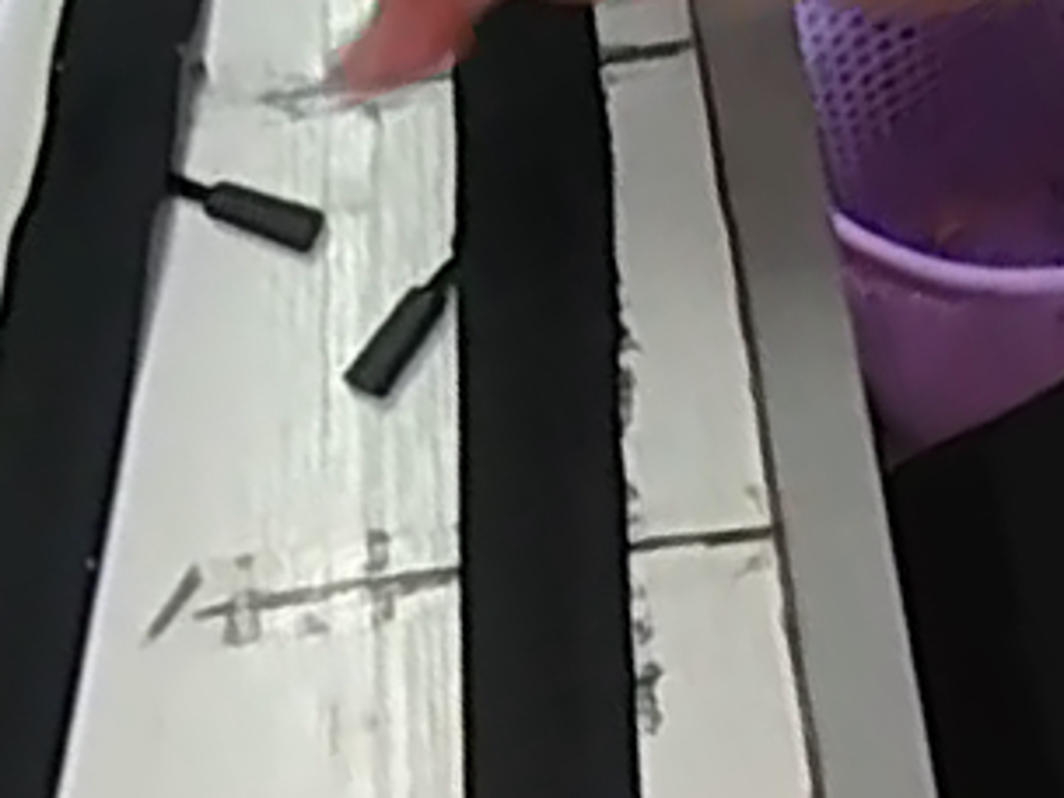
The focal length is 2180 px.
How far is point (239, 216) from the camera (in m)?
0.443
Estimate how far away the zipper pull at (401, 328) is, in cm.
43.0
